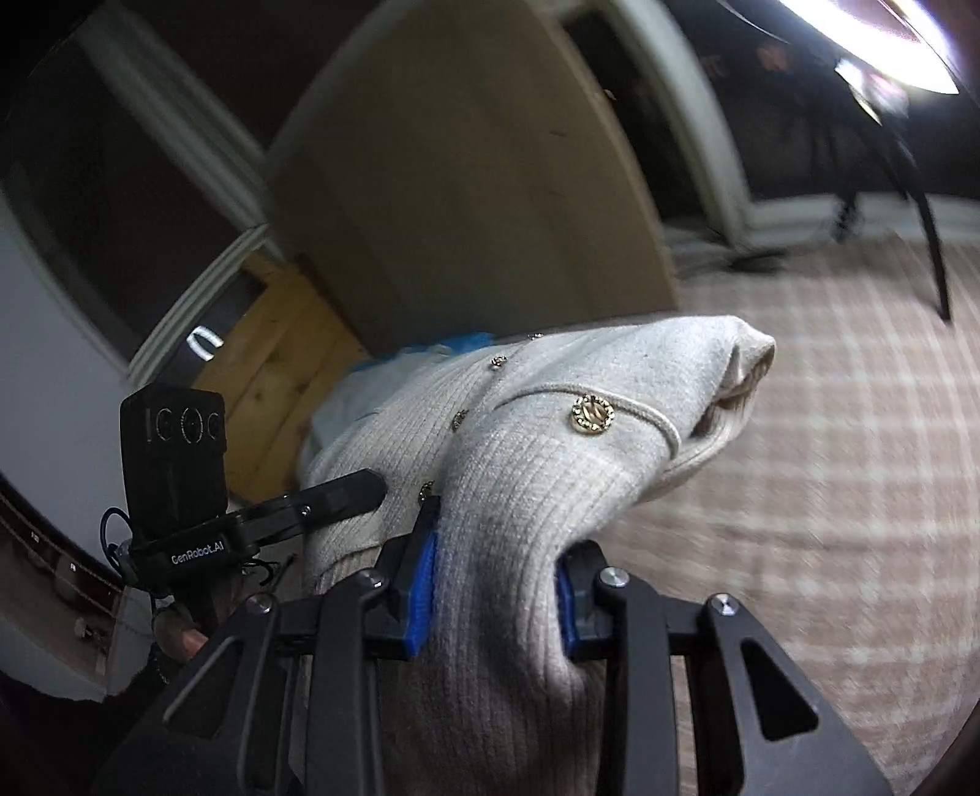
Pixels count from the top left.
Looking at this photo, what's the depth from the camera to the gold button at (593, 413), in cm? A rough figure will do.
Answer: 11 centimetres
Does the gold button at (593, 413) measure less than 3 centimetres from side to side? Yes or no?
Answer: Yes
